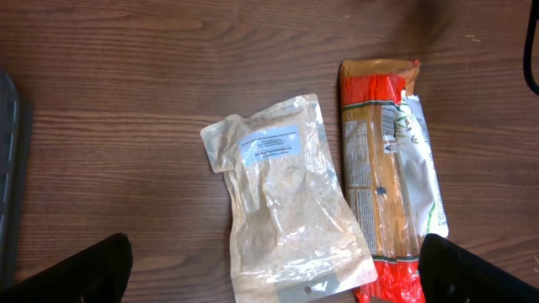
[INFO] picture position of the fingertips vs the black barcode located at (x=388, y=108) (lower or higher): Lower.
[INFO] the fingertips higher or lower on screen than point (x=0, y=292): Higher.
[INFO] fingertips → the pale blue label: 218 millimetres.
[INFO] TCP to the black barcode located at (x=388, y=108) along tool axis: 232 millimetres.
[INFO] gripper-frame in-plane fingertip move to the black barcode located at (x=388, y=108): Right 135 millimetres, down 21 millimetres.
